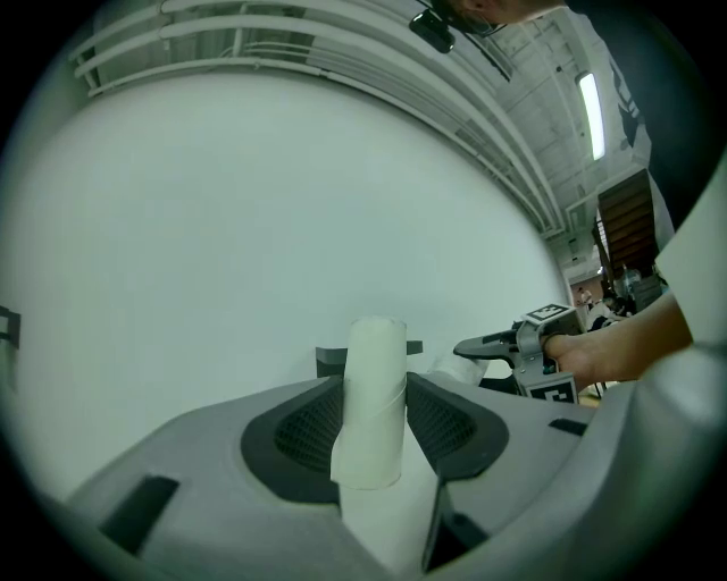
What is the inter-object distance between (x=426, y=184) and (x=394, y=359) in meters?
0.786

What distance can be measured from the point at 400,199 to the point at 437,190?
12.09 inches

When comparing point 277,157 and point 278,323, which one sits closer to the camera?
point 278,323

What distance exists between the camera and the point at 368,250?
40.3cm

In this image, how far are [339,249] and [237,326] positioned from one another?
0.248m

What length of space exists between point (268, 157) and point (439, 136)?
1.440 meters

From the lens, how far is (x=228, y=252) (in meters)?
0.262

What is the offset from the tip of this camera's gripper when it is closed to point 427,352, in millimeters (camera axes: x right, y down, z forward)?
(142, 99, 284)

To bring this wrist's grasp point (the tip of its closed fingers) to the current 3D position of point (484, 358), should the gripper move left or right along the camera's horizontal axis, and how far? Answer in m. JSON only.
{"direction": "right", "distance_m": 0.163}

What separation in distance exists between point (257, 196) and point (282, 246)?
0.142m

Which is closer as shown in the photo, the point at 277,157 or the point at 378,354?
the point at 378,354

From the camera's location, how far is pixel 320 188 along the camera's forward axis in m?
0.395

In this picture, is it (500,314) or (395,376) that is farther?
(500,314)

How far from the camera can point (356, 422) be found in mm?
101

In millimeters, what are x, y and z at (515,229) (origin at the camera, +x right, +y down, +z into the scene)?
(1304, -535, 1180)

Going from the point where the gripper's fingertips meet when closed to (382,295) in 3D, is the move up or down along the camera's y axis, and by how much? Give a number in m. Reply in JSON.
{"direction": "up", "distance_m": 0.042}

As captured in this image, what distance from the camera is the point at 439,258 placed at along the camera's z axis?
519mm

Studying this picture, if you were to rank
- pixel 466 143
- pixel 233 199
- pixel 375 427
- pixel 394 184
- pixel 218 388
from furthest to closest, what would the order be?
pixel 466 143 > pixel 394 184 > pixel 233 199 > pixel 218 388 > pixel 375 427

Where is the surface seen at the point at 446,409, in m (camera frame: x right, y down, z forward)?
(0.042, 0.063, 0.075)

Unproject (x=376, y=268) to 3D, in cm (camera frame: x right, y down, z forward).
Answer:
(2.4, -5.2, 39.8)

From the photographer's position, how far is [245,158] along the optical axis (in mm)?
322

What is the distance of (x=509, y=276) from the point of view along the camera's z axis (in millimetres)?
779

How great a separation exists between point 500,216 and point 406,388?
1.520m

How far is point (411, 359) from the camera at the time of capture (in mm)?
369

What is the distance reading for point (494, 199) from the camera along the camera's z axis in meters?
1.148

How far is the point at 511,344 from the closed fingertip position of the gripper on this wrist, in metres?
0.202

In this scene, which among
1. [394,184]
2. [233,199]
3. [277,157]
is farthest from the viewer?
[394,184]
